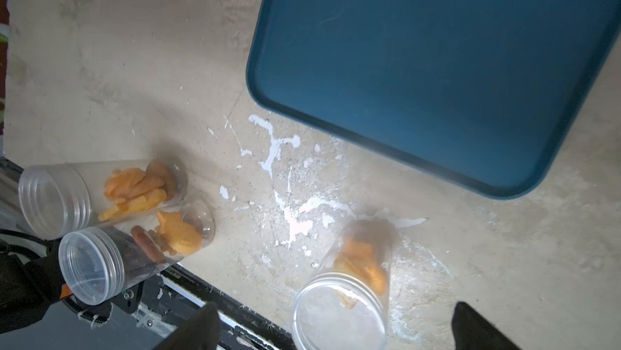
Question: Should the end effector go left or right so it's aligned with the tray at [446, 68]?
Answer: Right

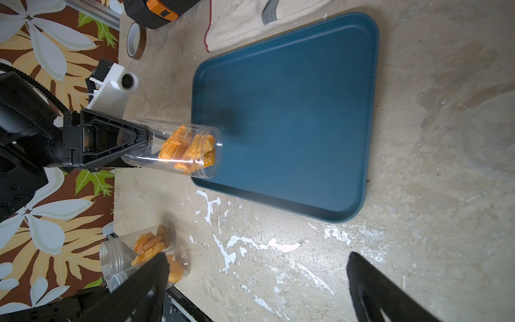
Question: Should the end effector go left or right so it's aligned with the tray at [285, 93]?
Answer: Right

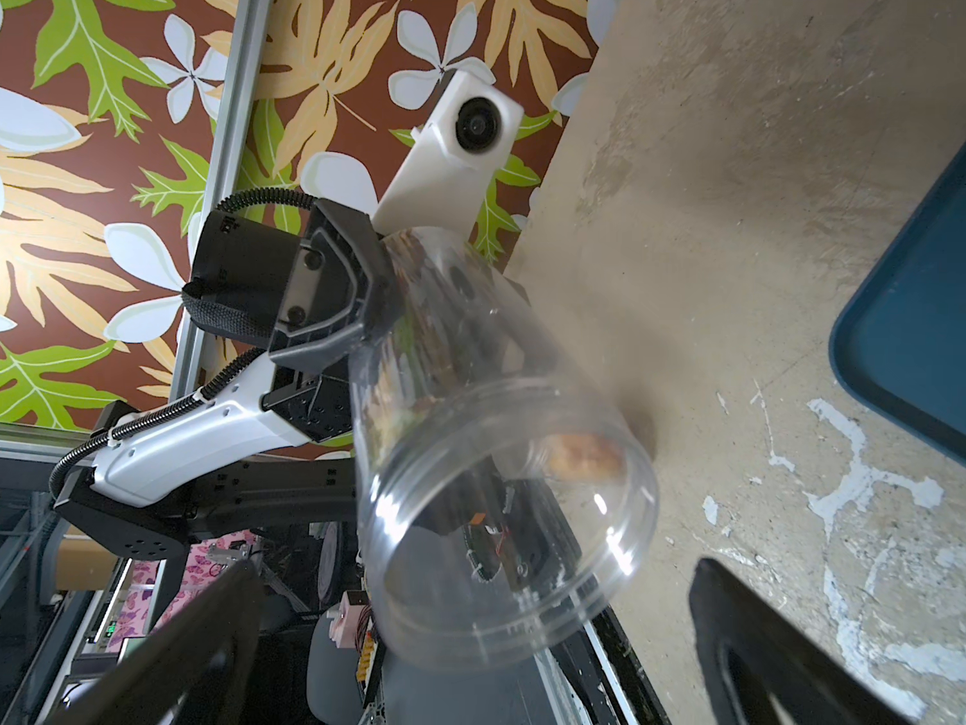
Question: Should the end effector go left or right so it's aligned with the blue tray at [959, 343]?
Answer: Right

